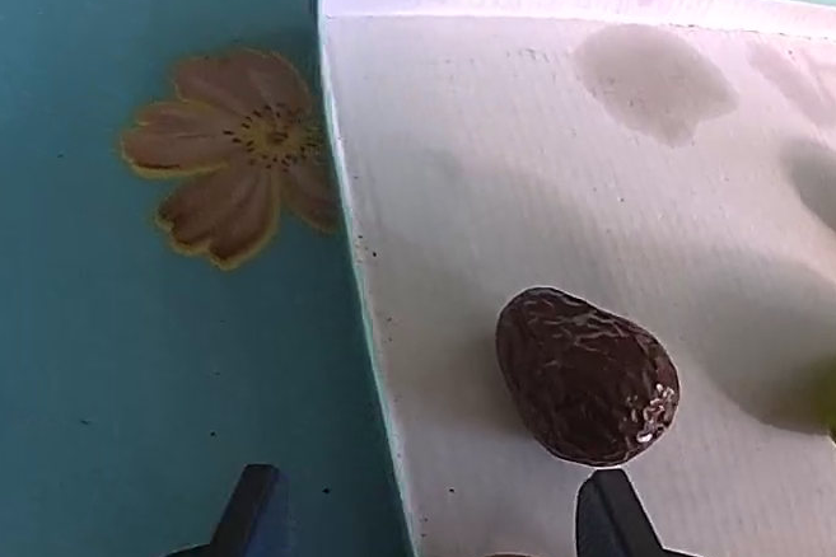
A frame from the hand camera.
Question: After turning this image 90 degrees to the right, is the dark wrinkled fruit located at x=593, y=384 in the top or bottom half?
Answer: Bottom

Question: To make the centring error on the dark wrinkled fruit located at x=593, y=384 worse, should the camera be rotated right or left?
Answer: Left

